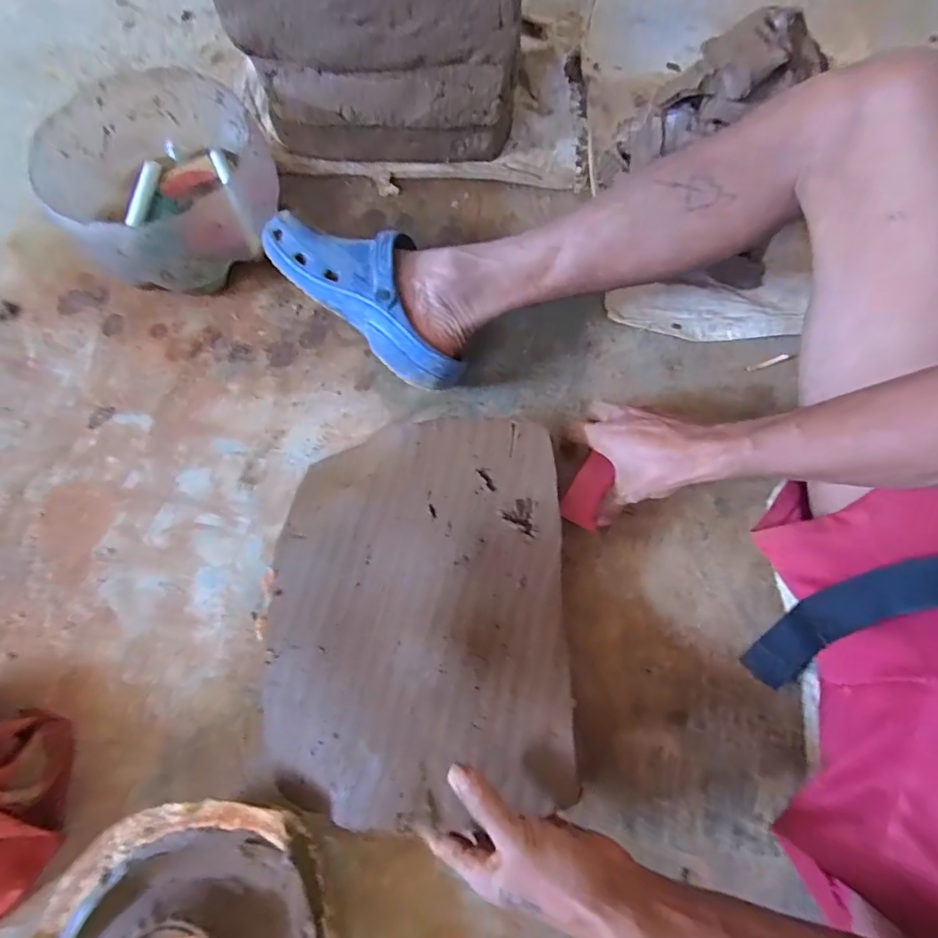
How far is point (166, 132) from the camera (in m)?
0.542
